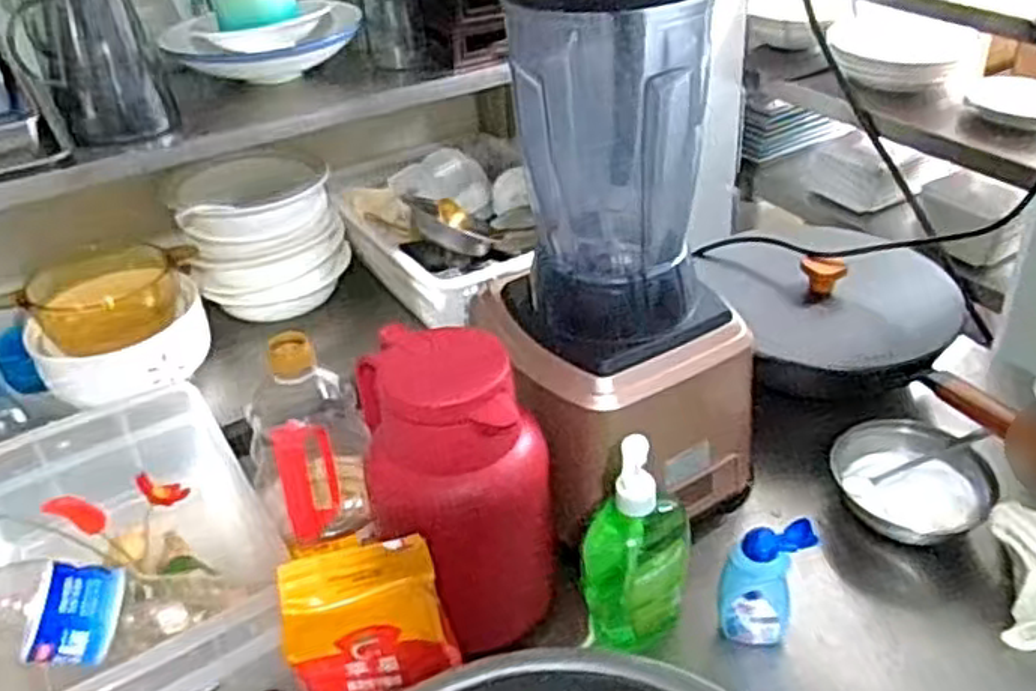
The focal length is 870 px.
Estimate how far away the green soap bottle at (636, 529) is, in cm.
66.9
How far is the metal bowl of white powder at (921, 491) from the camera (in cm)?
78.4
